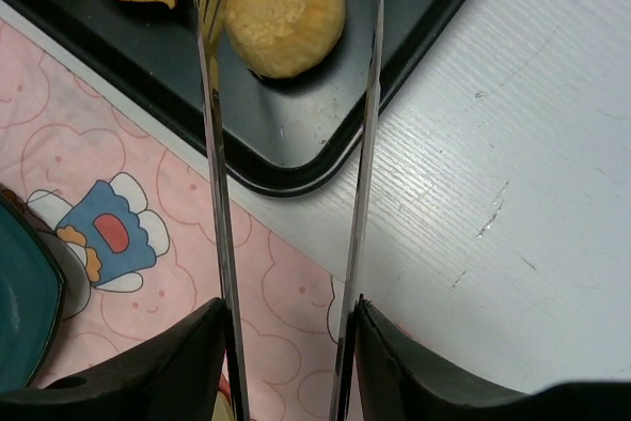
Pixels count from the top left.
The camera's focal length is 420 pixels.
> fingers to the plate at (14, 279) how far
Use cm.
The plate at (14, 279) is 19.9 centimetres away.
